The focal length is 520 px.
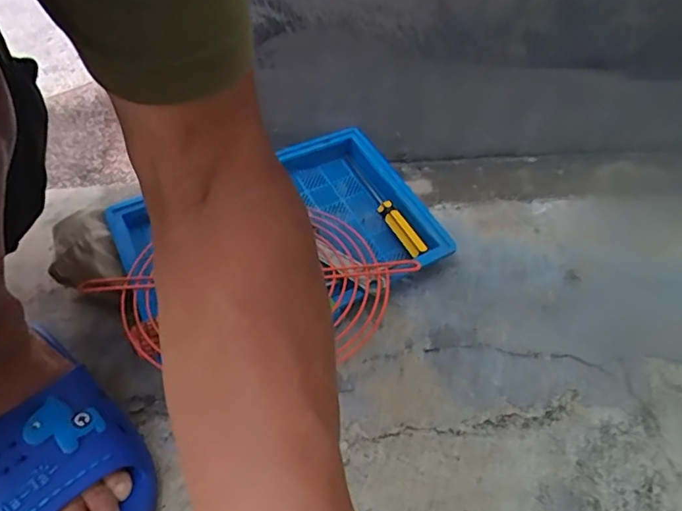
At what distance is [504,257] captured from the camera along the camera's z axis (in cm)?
49.7

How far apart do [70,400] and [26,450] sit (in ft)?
0.140

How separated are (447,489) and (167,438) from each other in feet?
0.747

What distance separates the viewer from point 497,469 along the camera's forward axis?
1.256 ft

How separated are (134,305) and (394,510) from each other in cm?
26.0

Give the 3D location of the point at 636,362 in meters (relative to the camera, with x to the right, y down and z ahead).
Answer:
(0.232, 0.084, 0.410)

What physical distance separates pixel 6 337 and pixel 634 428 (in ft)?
1.558

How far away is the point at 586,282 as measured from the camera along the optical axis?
0.465 m

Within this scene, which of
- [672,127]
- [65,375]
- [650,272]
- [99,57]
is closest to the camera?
[99,57]

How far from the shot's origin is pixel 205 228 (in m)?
0.235

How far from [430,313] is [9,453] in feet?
1.117

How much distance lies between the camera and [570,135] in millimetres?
558

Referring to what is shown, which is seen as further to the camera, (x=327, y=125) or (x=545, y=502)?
(x=327, y=125)

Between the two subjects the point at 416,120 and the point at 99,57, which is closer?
the point at 99,57

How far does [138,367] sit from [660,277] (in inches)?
18.59

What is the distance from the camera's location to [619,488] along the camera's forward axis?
359 mm

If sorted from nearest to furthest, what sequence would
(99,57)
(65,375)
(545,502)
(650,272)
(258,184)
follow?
(99,57), (258,184), (545,502), (65,375), (650,272)

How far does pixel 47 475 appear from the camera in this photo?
369 millimetres

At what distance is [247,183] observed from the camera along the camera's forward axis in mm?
240

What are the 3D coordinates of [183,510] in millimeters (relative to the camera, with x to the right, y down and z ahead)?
(-121, 195, 400)

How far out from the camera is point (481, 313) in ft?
1.512

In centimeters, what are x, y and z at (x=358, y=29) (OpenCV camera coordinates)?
(1.6, -20.8, 48.0)

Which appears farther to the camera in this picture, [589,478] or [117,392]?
[117,392]
